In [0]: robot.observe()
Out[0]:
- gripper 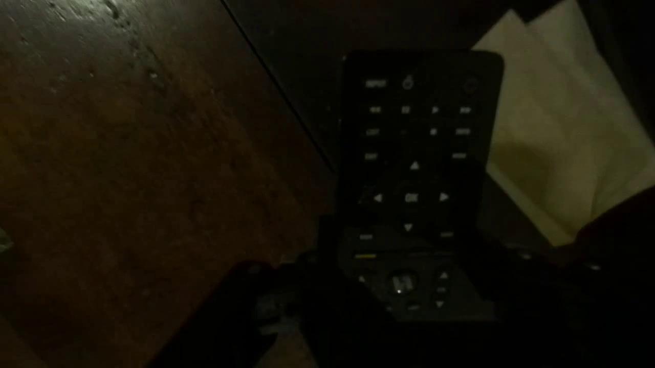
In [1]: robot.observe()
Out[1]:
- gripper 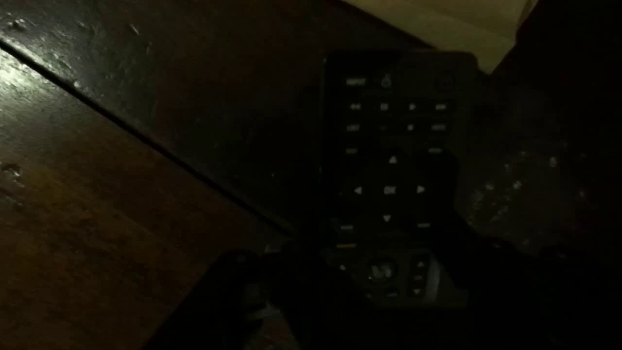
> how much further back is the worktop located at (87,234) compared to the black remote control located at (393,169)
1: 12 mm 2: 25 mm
2: 25 mm
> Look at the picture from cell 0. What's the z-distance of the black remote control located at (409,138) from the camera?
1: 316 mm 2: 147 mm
2: 147 mm
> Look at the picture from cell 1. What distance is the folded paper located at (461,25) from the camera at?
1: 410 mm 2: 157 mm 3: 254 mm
2: 157 mm
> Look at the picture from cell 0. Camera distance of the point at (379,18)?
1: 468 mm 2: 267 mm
2: 267 mm
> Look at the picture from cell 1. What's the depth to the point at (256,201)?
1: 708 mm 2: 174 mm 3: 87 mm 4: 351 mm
2: 174 mm
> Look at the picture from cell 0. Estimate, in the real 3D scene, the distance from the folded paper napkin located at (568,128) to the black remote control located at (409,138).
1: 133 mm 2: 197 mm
2: 197 mm
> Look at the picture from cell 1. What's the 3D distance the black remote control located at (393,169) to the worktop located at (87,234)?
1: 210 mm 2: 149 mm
2: 149 mm
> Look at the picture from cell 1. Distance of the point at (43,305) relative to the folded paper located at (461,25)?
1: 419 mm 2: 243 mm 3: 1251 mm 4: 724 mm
2: 243 mm
